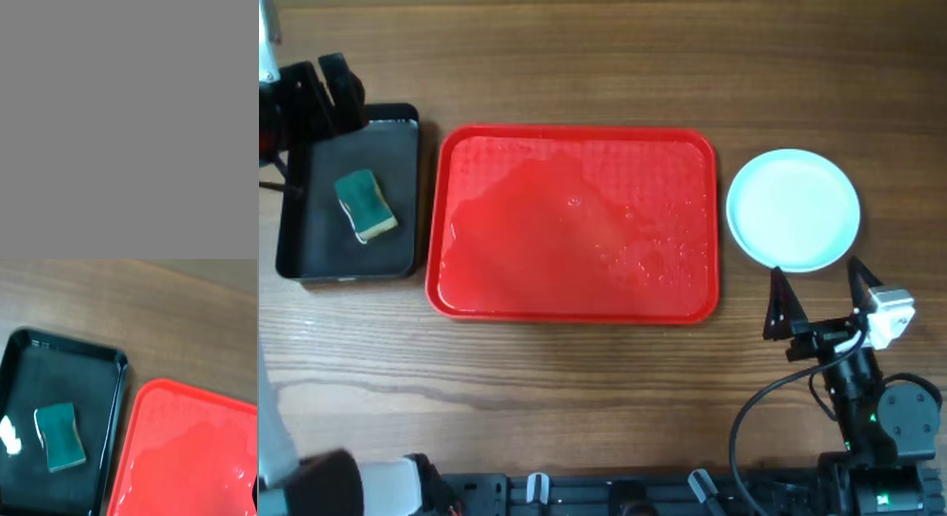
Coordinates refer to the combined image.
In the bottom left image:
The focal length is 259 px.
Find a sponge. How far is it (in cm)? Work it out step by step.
Position in the image: (60, 437)
Endpoints: (52, 405), (67, 468)
Span in the image = √((67 - 52)² + (468 - 405)²) = 65 px
True span ≈ 9.4 cm
Depth = focal length × true span / span in the image = 259 × 9.4 / 65 = 37.5 cm
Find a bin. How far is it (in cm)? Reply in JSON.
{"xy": [23, 383], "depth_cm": 41.0}
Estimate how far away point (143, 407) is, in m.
0.432
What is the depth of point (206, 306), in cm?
49.6
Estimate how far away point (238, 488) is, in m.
0.427
